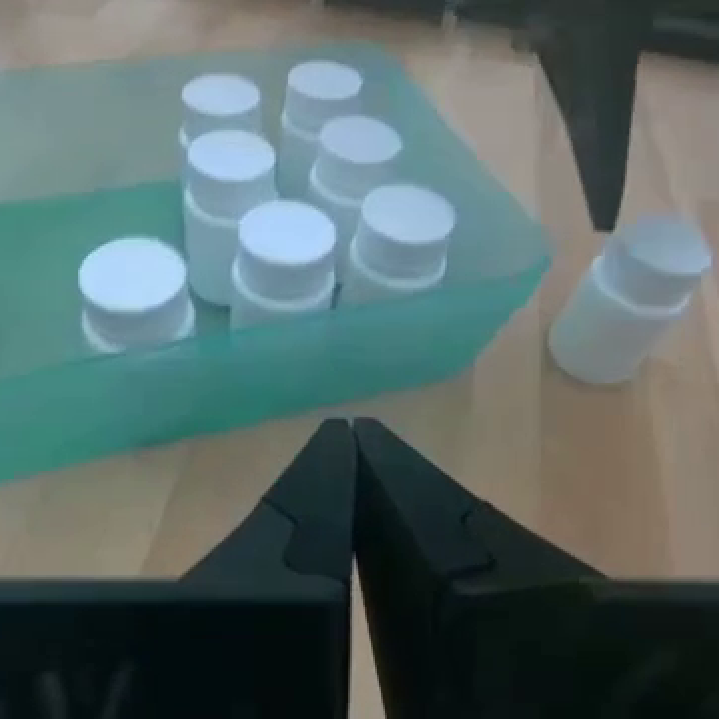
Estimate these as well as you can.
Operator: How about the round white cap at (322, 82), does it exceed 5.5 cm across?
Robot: No.
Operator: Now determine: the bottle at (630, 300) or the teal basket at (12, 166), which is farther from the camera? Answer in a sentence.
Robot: Given the bottle at (630, 300) and the teal basket at (12, 166), the farther one from the lens is the teal basket.
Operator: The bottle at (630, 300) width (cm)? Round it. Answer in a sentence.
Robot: Edge to edge, the bottle at (630, 300) spans 4 cm.
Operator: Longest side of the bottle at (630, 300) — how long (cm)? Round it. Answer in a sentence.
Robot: The estimate for the length of the bottle at (630, 300) is 8 cm.
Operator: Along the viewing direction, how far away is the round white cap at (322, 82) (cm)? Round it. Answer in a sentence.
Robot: The round white cap at (322, 82) lies at roughly 31 cm from the camera.
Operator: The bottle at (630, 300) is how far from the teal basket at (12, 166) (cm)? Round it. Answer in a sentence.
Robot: The distance from the teal basket at (12, 166) to the bottle at (630, 300) is 30 cm.
